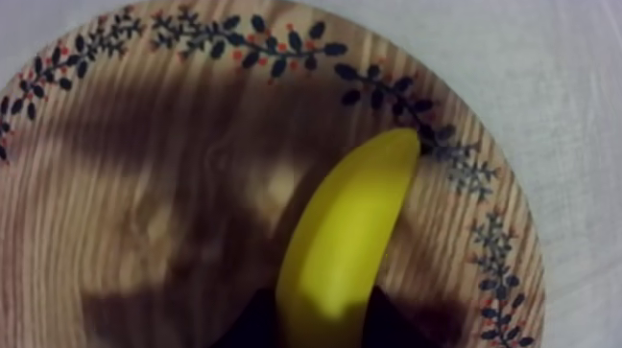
Looking at this photo, what's the depth of the board at (159, 185)? Tell me briefly.
Approximately 157 millimetres.

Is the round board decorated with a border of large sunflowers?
No, its border shows dark leafy sprigs with small red berries.

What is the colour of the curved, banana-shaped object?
Yellow

Checking: how far is the board at (159, 185) from the spot at pixel (277, 17)? Tell me briefly.
Estimated: 91 millimetres.

How far into the scene is the spot at pixel (254, 259), counting from the camera? Tell me briefly.
Looks like 158 millimetres.

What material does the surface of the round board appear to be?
Wood, or a wood-grain print

